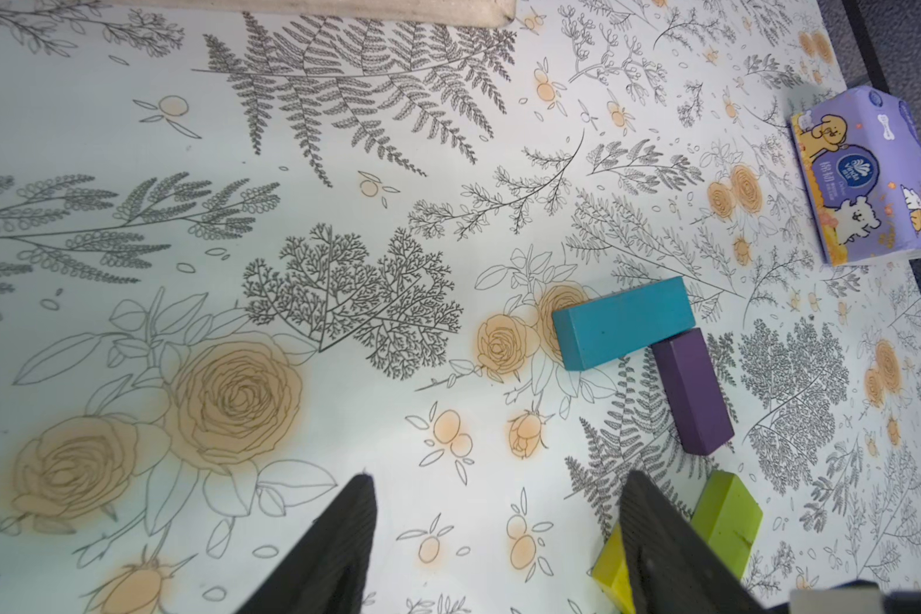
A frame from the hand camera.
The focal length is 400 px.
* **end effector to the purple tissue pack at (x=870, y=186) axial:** 25.2 centimeters
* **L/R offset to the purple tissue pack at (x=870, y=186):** 30.8 centimeters to the right
